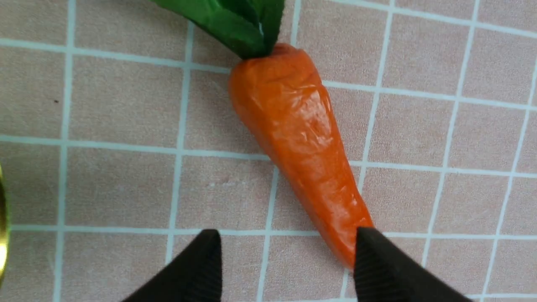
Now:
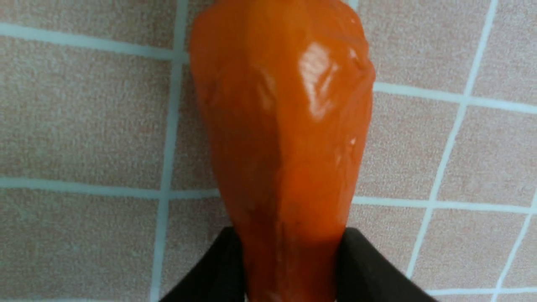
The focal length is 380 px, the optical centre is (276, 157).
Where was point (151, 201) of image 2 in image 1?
[170, 155]
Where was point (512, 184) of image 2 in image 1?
[425, 150]
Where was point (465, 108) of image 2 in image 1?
[379, 95]
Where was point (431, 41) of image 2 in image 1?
[348, 52]
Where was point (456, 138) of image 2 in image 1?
[375, 116]
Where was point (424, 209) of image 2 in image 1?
[360, 167]
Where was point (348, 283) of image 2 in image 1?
on the gripper
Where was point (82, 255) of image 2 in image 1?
[128, 192]
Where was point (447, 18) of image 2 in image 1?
[357, 37]
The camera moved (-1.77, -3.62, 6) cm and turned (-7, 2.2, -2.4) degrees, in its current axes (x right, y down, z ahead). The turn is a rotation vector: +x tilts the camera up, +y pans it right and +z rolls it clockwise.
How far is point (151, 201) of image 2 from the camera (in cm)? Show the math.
Match in image 1: (170, 155)
Lens distortion: small
With the camera's turn undone = (170, 155) rotated by (7, -2.2, 2.4) degrees = (154, 103)
Disparity in y = 103 - 201 = -98 px
Pixels from centre = 103 - 157 = -54 px
Depth = (focal length · move down - pixels from centre · move ahead) / disparity = (380 · (-3.62) - (-54) · 6) / (-98) = (-1375.6 - (-324)) / (-98) = -1051.6 / (-98) = 10.7 cm
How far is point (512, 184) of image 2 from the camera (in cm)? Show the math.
Match in image 1: (425, 150)
Lens distortion: small
With the camera's turn undone = (425, 150) rotated by (7, -2.2, 2.4) degrees = (411, 110)
Disparity in x = 411 - 512 = -101 px
Pixels from centre = 411 - 276 = 135 px
Depth = (focal length · move right - pixels from centre · move ahead) / disparity = (380 · (-1.77) - 135 · 6) / (-101) = (-672.6 - 810) / (-101) = -1482.6 / (-101) = 14.7 cm
